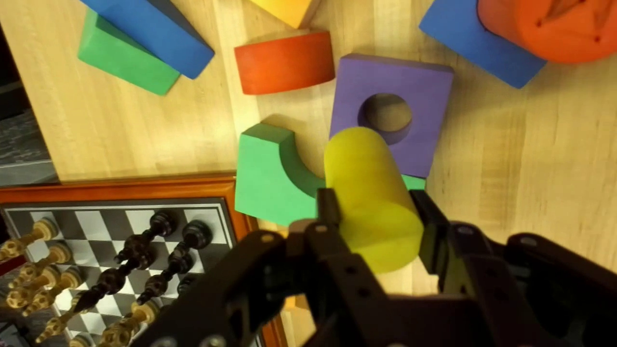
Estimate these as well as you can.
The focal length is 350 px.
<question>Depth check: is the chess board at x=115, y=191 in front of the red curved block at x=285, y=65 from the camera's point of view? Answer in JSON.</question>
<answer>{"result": false}</answer>
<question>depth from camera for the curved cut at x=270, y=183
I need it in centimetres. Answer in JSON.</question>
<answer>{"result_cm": 30.0}</answer>
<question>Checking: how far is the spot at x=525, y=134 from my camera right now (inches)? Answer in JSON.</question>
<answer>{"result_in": 10.3}</answer>
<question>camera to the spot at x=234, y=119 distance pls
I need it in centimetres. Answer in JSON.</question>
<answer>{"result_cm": 33.3}</answer>
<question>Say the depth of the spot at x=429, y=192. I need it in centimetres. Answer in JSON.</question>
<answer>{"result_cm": 30.2}</answer>
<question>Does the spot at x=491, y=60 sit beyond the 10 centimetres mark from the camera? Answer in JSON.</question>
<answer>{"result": true}</answer>
